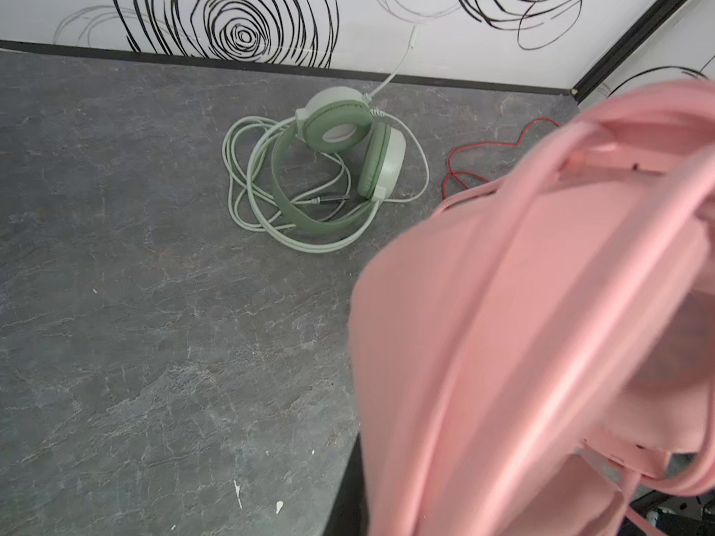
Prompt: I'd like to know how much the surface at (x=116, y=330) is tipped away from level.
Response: 0°

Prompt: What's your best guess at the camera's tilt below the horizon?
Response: 66°

